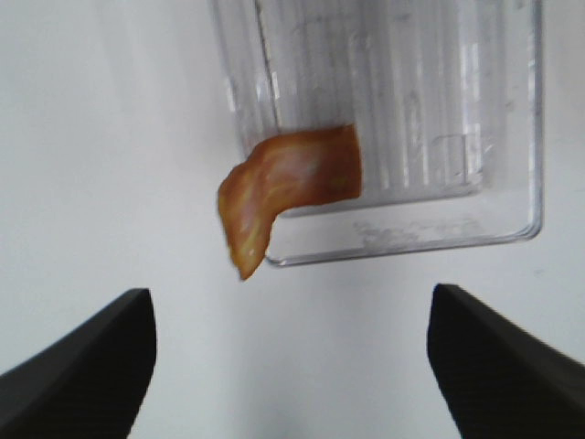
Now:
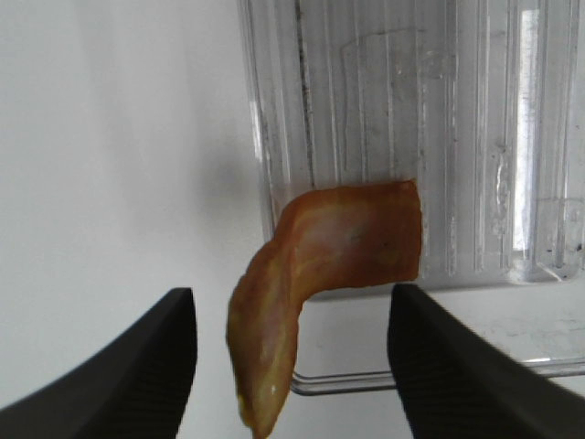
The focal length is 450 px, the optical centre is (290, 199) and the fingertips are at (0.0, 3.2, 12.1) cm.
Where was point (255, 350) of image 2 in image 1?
[236, 224]
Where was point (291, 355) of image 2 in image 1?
[264, 238]
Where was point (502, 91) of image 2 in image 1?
[411, 58]
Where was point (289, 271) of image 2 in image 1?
[261, 186]
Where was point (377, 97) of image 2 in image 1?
[321, 66]
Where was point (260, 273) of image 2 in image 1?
[238, 178]
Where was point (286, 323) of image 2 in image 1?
[260, 218]
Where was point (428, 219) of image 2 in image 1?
[364, 153]
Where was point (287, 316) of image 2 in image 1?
[261, 214]
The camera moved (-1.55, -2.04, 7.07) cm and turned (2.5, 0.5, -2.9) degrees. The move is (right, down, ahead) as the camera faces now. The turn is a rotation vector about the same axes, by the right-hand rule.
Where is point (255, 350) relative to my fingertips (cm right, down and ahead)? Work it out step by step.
In image 1: (236, 224)
Lens distortion: small
Without the rotation = (236, 224) rotated by (-2.5, -0.5, 2.9) degrees = (230, 241)
Shift in y = 241 - 350 = -109 px
Pixels from centre = 241 - 199 = 42 px
Depth = (focal length * move down - pixels from centre * move ahead) / shift = (450 * (-2.04) - 42 * 7.07) / (-109) = (-918 - 296.94) / (-109) = -1214.94 / (-109) = 11.1 cm
Right of the camera = (x - centre x) * depth / focal length = (255 - 290) * 11.1 / 450 = -0.9 cm
Down from the camera = (y - centre y) * depth / focal length = (350 - 199) * 11.1 / 450 = 3.7 cm
From the fingertips = (right, down, depth) - fingertips = (-0.9, 3.7, 11.1) - (0.0, 3.2, 12.1) = (-0.9, 0.5, -1.0) cm
Would the fingertips close on that exact spot? yes
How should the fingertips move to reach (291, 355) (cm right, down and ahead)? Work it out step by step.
In image 1: (264, 238)
Lens distortion: small
Without the rotation = (264, 238) rotated by (-2.5, -0.5, 2.9) degrees = (257, 256)
Shift in y = 256 - 355 = -99 px
Pixels from centre = 256 - 199 = 57 px
Depth = (focal length * move down - pixels from centre * move ahead) / shift = (450 * (-2.04) - 57 * 7.07) / (-99) = (-918 - 402.99) / (-99) = -1320.99 / (-99) = 13.3 cm
Right of the camera = (x - centre x) * depth / focal length = (291 - 290) * 13.3 / 450 = 0.0 cm
Down from the camera = (y - centre y) * depth / focal length = (355 - 199) * 13.3 / 450 = 4.6 cm
From the fingertips = (right, down, depth) - fingertips = (0.0, 4.6, 13.3) - (0.0, 3.2, 12.1) = (0.0, 1.4, 1.2) cm
Would the fingertips close on that exact spot? maybe
